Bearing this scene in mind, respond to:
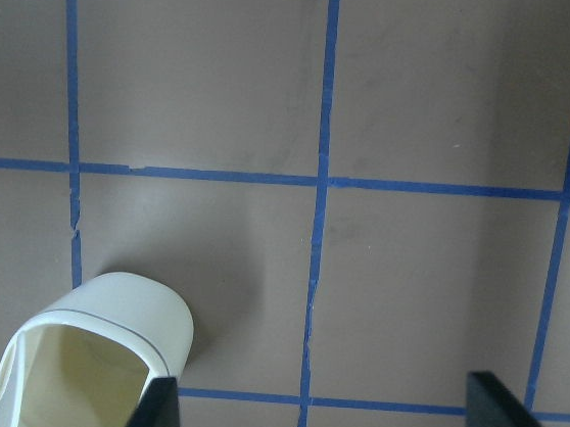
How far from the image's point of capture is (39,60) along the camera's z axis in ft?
1.445

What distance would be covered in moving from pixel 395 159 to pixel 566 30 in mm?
189

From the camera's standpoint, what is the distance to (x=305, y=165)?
1.489ft

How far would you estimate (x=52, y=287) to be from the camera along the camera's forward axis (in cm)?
49.0

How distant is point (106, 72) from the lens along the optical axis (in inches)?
17.37

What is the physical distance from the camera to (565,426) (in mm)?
501

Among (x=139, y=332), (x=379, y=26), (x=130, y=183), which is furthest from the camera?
(x=130, y=183)

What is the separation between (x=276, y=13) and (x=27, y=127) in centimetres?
26.1

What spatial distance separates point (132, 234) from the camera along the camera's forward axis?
47.5 centimetres

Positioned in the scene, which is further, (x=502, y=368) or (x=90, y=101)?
(x=502, y=368)

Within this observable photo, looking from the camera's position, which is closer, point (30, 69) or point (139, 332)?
point (139, 332)

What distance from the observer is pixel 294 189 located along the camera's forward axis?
1.507 feet

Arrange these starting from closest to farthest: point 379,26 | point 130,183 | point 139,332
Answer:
1. point 139,332
2. point 379,26
3. point 130,183

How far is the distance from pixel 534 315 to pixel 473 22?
0.292 meters

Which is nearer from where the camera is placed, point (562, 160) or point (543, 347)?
point (562, 160)

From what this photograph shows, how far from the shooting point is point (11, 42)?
0.438m

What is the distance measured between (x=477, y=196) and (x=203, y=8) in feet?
1.020

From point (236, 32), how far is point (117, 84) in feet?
0.399

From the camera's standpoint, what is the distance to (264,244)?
472mm

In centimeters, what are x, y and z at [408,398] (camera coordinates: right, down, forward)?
(13.1, 19.7, 50.1)

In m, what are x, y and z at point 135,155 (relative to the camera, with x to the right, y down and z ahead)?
(-0.145, -0.056, 0.458)

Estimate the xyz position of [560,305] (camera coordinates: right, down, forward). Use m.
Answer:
(0.278, 0.093, 0.474)
